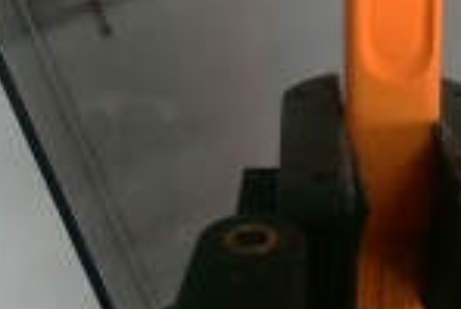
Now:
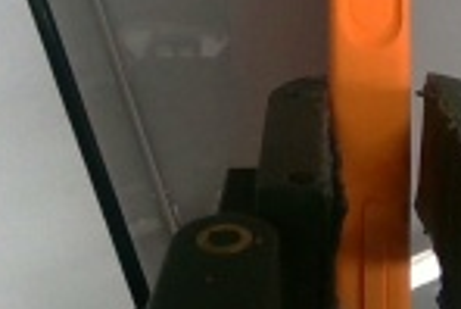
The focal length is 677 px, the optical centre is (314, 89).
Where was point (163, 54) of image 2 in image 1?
[111, 116]
